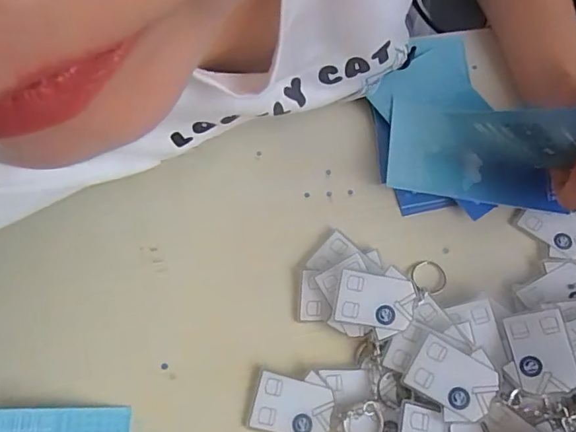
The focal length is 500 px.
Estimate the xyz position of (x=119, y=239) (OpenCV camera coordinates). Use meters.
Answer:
(-0.119, 0.017, 0.361)

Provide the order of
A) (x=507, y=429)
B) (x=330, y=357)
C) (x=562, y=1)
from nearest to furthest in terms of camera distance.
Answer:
1. (x=507, y=429)
2. (x=330, y=357)
3. (x=562, y=1)

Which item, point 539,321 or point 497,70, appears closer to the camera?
point 539,321

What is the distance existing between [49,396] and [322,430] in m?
0.174

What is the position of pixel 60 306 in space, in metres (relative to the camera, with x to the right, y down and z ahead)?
(-0.153, 0.061, 0.348)

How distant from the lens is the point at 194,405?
0.320 m

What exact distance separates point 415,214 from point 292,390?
15.0cm

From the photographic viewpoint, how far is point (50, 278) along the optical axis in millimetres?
355

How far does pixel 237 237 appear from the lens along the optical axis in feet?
1.189

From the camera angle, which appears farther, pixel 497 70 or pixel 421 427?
pixel 497 70

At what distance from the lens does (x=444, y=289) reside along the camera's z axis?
33.8cm

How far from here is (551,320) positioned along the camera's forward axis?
296 mm

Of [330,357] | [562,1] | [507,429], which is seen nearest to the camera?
[507,429]

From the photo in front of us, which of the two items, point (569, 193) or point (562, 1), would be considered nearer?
point (569, 193)

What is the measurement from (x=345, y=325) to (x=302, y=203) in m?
0.098

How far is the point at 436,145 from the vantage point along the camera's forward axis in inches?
14.42

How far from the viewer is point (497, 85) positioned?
0.404m

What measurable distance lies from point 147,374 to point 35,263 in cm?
11.3

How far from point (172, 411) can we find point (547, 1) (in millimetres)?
408

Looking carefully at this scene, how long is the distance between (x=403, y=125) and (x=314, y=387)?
0.197 metres

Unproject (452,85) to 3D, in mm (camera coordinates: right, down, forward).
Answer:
(132, -105, 396)

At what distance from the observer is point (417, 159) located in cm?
35.7

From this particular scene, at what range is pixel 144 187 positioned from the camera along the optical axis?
1.222 ft
